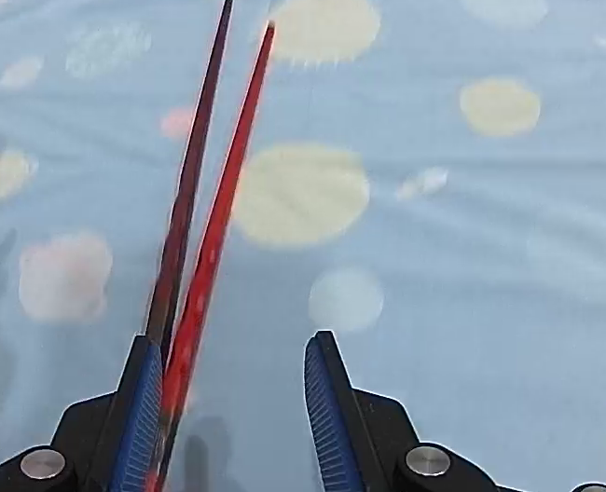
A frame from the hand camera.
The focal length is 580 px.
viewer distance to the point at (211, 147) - 0.236 metres
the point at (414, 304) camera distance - 0.182 metres
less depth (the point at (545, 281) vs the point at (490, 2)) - the point at (545, 281)
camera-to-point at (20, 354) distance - 0.189 metres
